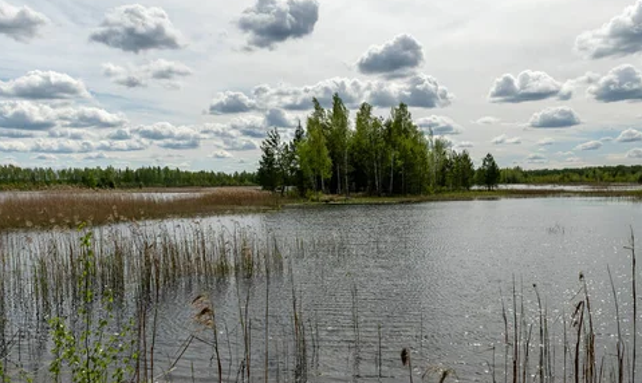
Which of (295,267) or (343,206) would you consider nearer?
(295,267)

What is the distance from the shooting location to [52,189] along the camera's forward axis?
43.2 meters

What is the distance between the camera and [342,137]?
67.9 metres

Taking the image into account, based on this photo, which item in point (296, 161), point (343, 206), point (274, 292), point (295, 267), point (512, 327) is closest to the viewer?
point (512, 327)

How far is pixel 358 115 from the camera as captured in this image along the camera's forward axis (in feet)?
239

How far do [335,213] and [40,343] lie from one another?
112 feet

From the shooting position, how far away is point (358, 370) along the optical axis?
8974mm

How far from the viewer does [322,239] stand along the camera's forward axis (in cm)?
2653

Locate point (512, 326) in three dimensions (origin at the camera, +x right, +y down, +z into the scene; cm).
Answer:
(427, 300, 1154)

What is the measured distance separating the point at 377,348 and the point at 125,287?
8.73 m

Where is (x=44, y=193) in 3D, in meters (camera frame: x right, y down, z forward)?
(-19.50, 0.16, 37.51)

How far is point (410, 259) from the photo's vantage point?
21187mm

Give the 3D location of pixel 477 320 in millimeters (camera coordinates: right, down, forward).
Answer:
(3656, 3014, 12093)

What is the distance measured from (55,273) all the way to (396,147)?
58.6m

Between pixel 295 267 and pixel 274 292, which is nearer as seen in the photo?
pixel 274 292

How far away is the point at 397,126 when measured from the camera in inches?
2867

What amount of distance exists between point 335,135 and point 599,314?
188 feet

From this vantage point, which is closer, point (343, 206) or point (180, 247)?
point (180, 247)

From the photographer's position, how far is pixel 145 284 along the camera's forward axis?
1546cm

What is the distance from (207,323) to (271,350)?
5974 millimetres

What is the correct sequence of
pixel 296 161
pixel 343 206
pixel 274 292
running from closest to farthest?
1. pixel 274 292
2. pixel 343 206
3. pixel 296 161

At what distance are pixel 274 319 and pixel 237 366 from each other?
128 inches

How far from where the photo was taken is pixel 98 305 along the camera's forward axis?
13.6 metres
